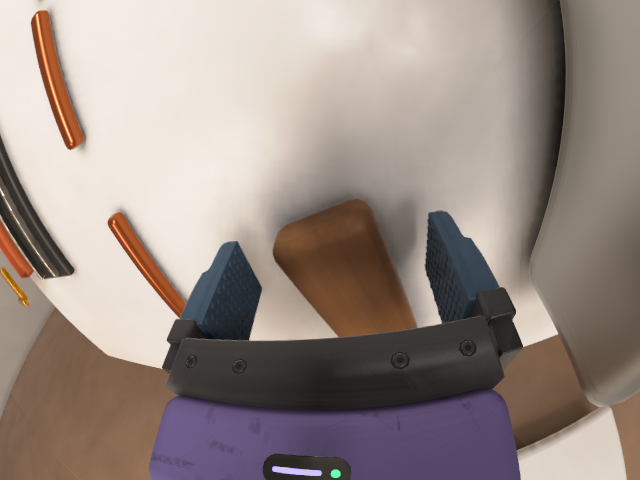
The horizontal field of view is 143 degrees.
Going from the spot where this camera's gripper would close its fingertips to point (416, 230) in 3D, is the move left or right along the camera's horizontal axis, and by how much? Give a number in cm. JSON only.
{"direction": "right", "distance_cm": 5.3}

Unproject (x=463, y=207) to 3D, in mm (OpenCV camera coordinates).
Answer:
(89, -20, 140)

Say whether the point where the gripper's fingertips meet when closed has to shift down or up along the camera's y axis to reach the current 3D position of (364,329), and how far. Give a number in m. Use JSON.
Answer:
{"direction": "down", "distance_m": 0.055}

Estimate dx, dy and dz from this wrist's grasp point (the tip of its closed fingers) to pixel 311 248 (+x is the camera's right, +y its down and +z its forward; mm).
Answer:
(-12, -4, -3)

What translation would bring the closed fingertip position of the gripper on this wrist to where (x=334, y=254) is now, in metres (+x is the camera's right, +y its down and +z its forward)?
(-0.001, -0.001, -0.002)

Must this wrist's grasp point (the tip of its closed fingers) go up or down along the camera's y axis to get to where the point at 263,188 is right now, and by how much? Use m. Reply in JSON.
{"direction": "up", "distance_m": 0.037}

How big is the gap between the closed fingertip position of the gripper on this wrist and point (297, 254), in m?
0.02

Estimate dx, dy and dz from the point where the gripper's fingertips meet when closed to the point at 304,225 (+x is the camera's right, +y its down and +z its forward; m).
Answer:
(-0.016, -0.016, 0.004)

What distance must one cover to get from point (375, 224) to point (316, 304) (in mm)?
64

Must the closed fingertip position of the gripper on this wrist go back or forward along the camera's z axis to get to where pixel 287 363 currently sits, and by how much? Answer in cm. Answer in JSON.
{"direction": "back", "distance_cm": 6.9}

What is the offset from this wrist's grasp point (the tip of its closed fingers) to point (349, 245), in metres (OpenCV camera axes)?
(0.007, -0.005, -0.006)

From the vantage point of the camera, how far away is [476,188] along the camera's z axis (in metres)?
0.13

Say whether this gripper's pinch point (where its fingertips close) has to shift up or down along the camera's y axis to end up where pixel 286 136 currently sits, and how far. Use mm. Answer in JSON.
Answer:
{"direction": "up", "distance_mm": 60}

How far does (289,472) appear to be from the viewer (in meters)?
0.04

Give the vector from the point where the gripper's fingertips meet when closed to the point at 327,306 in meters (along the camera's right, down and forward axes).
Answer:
(-0.003, 0.034, 0.025)

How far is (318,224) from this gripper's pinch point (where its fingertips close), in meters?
0.02

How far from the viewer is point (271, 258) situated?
0.571 feet

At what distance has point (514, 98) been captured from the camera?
95 mm

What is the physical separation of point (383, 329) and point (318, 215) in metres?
0.10

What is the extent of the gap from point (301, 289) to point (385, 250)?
5.4 cm
